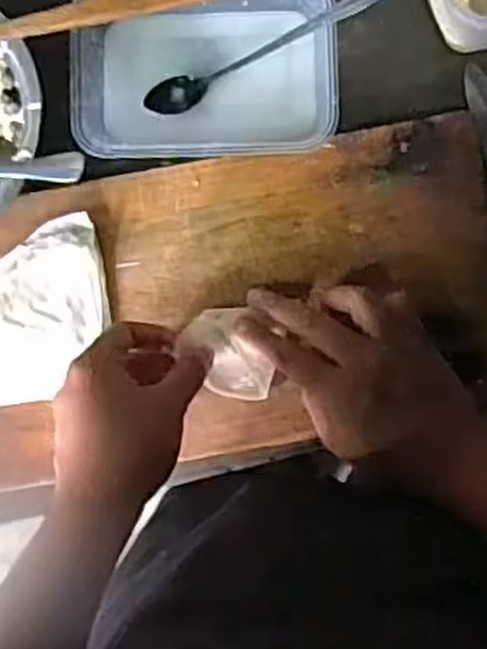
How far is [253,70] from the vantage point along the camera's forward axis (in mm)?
552

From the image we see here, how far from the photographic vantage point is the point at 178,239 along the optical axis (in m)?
0.546

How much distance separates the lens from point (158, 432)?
0.471 meters

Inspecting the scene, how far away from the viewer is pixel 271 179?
536mm

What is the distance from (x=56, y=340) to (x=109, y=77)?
0.181m

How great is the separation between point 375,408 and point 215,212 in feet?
0.546

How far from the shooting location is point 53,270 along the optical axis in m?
0.545

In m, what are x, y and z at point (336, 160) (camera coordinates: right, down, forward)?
(0.061, -0.108, 0.533)

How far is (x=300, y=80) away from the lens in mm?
554

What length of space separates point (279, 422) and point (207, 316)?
0.273ft

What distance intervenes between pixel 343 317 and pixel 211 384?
0.093 metres

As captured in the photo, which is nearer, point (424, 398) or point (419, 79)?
point (424, 398)

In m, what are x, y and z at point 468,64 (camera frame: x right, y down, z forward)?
(0.150, -0.174, 0.533)

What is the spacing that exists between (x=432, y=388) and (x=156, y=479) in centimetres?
16.6

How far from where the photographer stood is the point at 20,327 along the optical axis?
552mm

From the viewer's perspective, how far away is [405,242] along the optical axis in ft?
1.742

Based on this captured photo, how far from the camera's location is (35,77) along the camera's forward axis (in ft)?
1.718

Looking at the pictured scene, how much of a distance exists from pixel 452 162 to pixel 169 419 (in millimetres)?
242

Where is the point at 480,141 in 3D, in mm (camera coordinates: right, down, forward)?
(158, -122, 537)

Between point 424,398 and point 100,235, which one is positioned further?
point 100,235

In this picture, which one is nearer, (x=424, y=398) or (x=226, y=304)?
(x=424, y=398)
